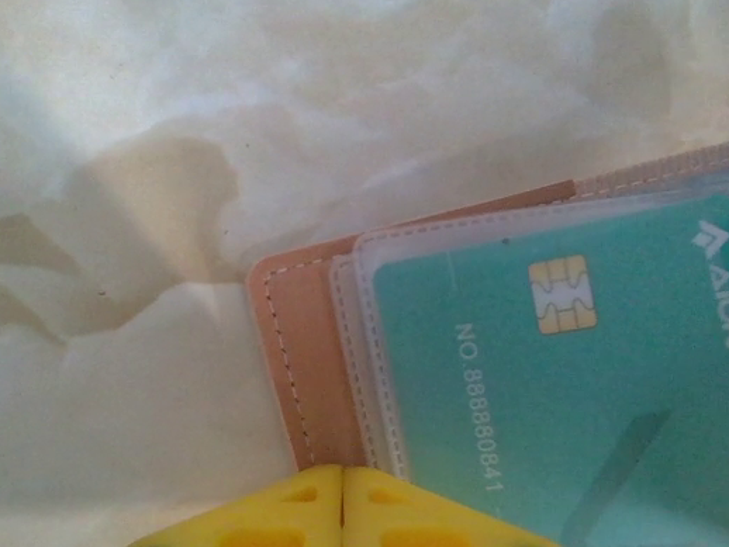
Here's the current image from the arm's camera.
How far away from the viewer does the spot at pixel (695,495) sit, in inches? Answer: 3.4 inches
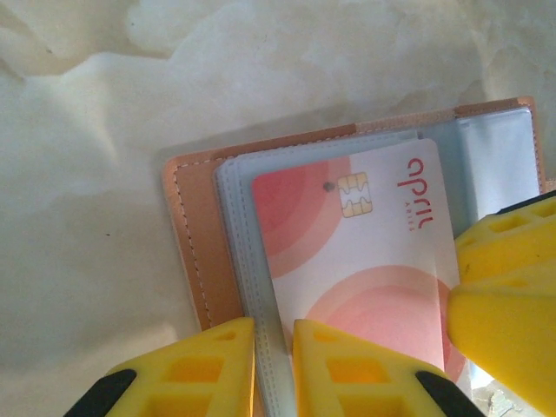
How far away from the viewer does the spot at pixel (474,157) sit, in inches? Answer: 4.7 inches
